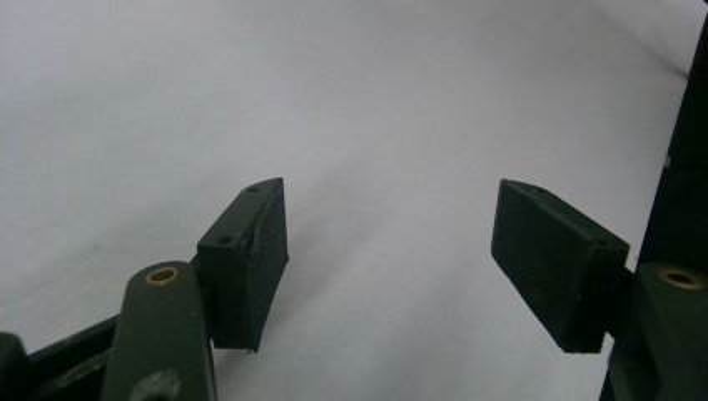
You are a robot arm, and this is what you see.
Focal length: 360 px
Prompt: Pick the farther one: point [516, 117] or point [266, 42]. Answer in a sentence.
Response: I think point [516, 117].

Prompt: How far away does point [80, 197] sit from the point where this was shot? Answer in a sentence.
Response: I'd say 0.120 m.

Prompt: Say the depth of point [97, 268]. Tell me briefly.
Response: Maybe 0.113 m.

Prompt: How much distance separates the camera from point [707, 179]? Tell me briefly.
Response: Depth: 0.261 m.

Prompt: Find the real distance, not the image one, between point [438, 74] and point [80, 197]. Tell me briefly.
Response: Best guess: 0.178 m.

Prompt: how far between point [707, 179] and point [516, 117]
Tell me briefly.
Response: Around 0.170 m, point to point.

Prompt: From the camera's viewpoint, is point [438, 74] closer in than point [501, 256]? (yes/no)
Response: No

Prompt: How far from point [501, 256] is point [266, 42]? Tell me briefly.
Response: Straight line: 0.142 m.

